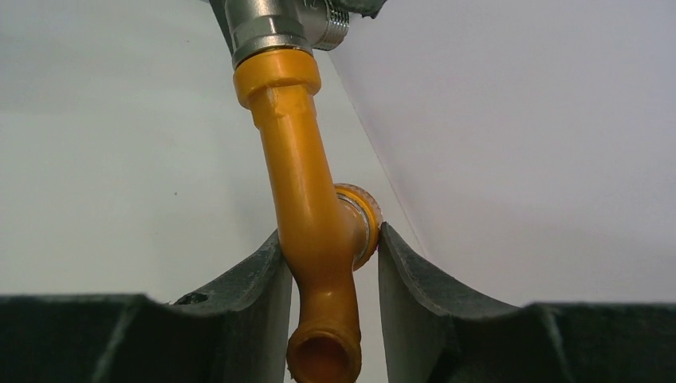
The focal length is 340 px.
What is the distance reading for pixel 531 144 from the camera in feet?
2.040

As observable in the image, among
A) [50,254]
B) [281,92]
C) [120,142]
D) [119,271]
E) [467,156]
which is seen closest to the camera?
[281,92]

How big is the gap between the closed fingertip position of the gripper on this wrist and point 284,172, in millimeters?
51

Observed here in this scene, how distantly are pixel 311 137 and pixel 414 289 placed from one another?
0.056 meters

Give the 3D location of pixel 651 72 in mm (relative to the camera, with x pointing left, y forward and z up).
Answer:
(-470, 515, 181)

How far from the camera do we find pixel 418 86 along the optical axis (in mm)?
751

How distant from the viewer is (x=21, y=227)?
284 mm

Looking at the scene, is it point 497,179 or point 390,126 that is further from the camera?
point 390,126

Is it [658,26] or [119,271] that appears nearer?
[119,271]

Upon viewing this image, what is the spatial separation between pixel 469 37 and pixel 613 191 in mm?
382

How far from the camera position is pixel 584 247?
0.581m

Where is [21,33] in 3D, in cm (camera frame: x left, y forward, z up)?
(33.5, 35.7, 16.5)

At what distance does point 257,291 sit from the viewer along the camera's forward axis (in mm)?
79

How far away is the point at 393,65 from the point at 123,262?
669mm

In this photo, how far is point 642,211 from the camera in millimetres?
532

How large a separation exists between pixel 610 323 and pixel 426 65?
2.549 feet

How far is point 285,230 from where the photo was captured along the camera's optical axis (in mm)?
107

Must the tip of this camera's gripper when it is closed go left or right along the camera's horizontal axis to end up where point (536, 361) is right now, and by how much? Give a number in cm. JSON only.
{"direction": "right", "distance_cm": 2.1}

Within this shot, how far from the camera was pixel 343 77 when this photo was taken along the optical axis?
87.6 cm

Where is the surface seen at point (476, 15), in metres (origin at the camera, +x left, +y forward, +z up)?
(-0.265, 0.668, 0.345)

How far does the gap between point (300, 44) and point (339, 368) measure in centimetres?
10.1

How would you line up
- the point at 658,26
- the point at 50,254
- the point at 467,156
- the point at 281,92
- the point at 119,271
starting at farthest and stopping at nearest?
1. the point at 467,156
2. the point at 658,26
3. the point at 119,271
4. the point at 50,254
5. the point at 281,92

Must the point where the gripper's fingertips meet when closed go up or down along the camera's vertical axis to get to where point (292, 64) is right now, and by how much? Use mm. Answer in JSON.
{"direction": "up", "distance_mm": 57}

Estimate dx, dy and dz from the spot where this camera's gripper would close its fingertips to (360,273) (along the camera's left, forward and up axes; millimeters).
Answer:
(-34, 408, -115)

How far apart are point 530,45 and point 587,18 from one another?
86 millimetres

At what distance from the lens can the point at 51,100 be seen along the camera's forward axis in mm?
347
